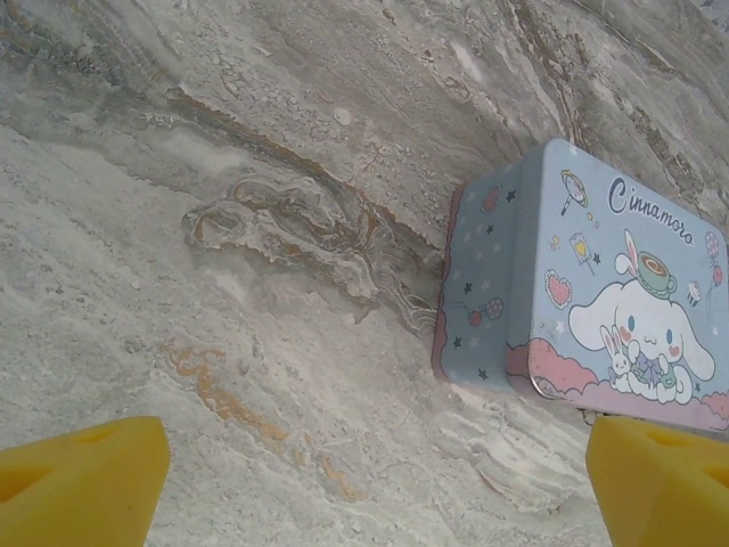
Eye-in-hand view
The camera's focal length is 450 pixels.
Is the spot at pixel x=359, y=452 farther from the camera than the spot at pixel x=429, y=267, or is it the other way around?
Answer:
spot at pixel x=429, y=267
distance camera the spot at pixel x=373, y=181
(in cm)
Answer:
25.7
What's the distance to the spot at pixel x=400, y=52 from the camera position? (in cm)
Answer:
28.1
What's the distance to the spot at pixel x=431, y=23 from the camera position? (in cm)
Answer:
29.8
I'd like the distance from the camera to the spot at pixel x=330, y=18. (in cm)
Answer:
26.0
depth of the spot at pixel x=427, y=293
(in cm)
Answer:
26.4
